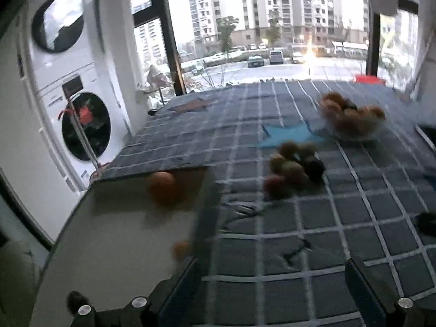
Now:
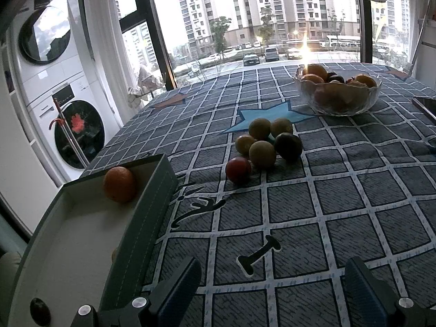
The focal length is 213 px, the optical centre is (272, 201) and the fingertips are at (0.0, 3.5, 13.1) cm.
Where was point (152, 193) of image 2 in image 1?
[203, 200]
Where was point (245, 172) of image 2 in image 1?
[281, 188]
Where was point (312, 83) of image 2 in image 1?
[332, 111]
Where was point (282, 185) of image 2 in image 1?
[309, 199]
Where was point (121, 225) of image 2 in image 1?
[166, 225]
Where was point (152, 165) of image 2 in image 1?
[196, 173]
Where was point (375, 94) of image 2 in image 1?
[383, 123]
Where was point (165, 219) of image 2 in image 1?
[212, 222]
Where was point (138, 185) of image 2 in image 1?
[183, 190]
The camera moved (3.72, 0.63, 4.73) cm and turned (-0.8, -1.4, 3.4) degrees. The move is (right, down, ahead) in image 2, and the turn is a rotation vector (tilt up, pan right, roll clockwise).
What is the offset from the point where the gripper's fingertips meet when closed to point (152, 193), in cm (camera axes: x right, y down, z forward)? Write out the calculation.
In image 1: (203, 200)
Lens distortion: too large to triangulate
Depth by eye ≈ 15.1 cm
Right of the camera ≈ -9.6 cm
Down from the camera ≈ -0.6 cm
From the fingertips = (right, down, depth) − fingertips = (-9.6, -0.6, 15.1) − (0.0, 3.5, 13.1) = (-9.6, -4.1, 2.0) cm
Between the fingers? no
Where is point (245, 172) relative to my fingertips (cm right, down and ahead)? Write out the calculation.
In image 1: (281, 188)
Lens distortion: small
With the camera's turn undone = (281, 188) rotated by (0.8, 1.4, -3.4) degrees = (285, 184)
Parallax in x = 285 − 245 = 40 px
Pixels from centre = 285 − 272 = 13 px
Depth = (focal length × move right − pixels from centre × move ahead) / parallax = (213 × 3.72 − 13 × 4.73) / 40 = (792.36 − 61.49) / 40 = 730.87 / 40 = 18.3 cm
Right of the camera = (x − centre x) × depth / focal length = (245 − 272) × 18.3 / 213 = -2.3 cm
Down from the camera = (y − centre y) × depth / focal length = (172 − 201) × 18.3 / 213 = -2.5 cm
From the fingertips = (right, down, depth) − fingertips = (-2.3, -2.5, 18.3) − (0.0, 3.5, 13.1) = (-2.3, -6.0, 5.2) cm
Between the fingers? no
